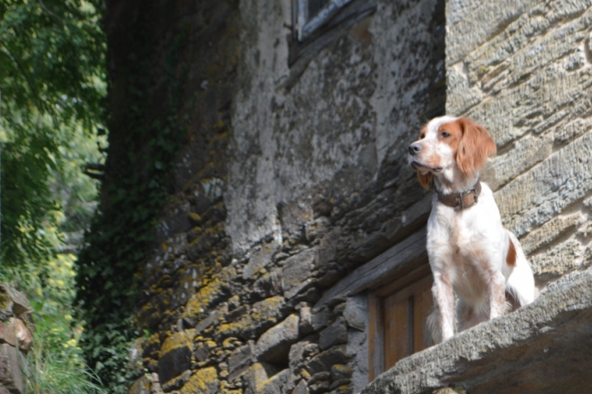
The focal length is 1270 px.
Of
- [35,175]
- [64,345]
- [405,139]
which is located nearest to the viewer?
[405,139]

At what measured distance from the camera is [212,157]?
29.2 ft

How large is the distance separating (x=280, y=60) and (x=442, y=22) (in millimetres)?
1712

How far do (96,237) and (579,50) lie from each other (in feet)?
18.8

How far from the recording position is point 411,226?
693 cm

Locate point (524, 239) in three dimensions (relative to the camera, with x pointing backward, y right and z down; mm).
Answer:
(-4697, 849, 159)

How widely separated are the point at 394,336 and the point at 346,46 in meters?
1.82

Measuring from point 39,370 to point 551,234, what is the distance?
3.33m

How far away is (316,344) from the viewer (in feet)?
24.5

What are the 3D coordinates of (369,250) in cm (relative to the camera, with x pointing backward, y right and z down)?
(-723, 42, 30)

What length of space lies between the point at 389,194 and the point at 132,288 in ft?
8.98

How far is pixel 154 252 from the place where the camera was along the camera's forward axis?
917 centimetres

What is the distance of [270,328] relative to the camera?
7.86 metres

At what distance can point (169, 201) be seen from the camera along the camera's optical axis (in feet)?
30.3

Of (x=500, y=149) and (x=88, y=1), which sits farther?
(x=88, y=1)

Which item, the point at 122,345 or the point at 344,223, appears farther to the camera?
the point at 122,345

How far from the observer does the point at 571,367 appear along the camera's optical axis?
3.94m

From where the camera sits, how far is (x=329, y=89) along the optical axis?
25.8ft

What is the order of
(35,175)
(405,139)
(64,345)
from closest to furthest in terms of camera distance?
(405,139) → (64,345) → (35,175)

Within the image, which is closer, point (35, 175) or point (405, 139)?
point (405, 139)

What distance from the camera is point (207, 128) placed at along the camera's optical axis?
9031mm

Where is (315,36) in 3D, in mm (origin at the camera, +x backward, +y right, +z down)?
(-8136, 123, -1030)

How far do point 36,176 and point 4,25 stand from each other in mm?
1447
